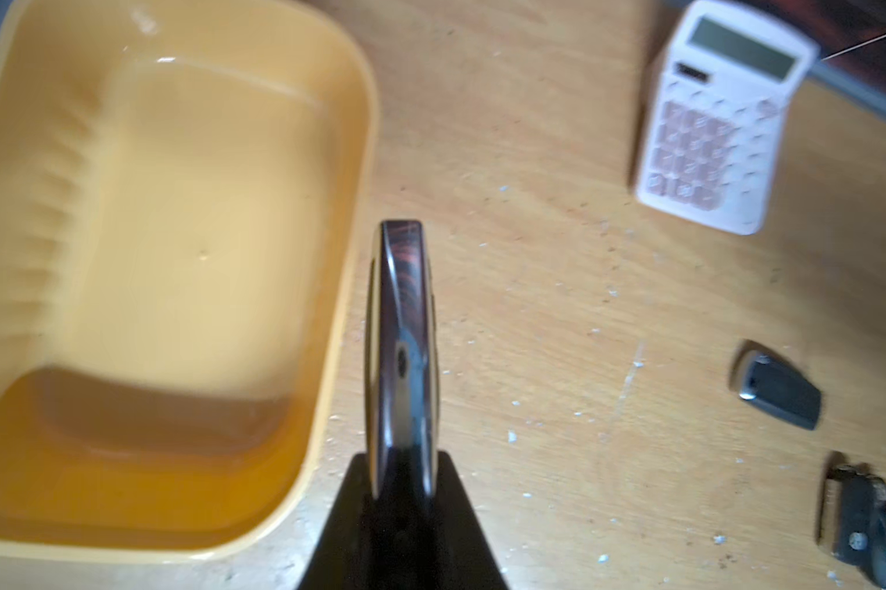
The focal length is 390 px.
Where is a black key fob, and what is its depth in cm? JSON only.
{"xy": [768, 383], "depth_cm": 30.9}
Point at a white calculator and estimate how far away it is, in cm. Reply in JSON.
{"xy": [729, 68], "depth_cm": 31.0}
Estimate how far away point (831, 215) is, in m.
0.36
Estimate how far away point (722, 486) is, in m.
0.31
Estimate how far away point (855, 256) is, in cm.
36.4
